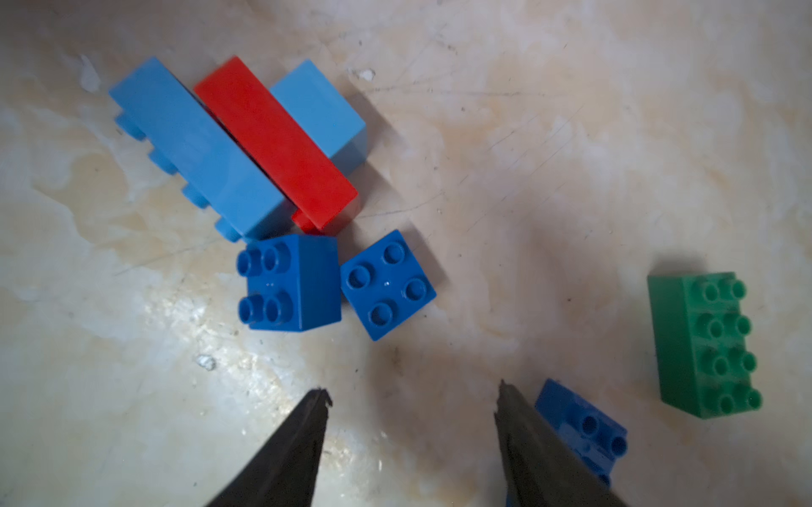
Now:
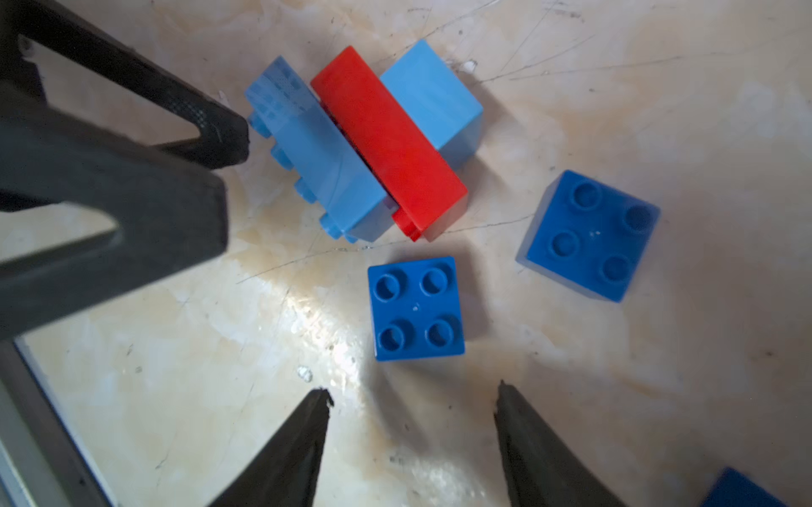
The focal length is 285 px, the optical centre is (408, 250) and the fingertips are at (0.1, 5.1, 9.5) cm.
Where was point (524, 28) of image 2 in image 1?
[413, 50]
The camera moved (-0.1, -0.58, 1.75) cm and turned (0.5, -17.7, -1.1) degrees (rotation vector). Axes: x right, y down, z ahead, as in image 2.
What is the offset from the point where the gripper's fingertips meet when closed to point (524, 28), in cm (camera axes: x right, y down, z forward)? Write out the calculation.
Same point in image 1: (413, 50)
Lens distortion: small
Without the rotation = (413, 50) rotated by (-0.5, 17.7, 1.1) degrees = (508, 43)
Disparity in x = 508 - 524 = -16 px
Pixels from centre = 508 - 408 = 100 px
Depth = (focal length · move right - pixels from centre · move ahead) / disparity = (285 · (-0.1) - 100 · 1.75) / (-16) = (-28.5 - 175) / (-16) = -203.5 / (-16) = 12.7 cm
Right of the camera ≈ 5.2 cm
Down from the camera ≈ -9.2 cm
From the fingertips = (right, down, depth) - fingertips = (5.2, -9.2, 12.7) - (0.1, 5.1, 9.5) = (5.1, -14.3, 3.2) cm
Would closing now pinch that exact spot? no
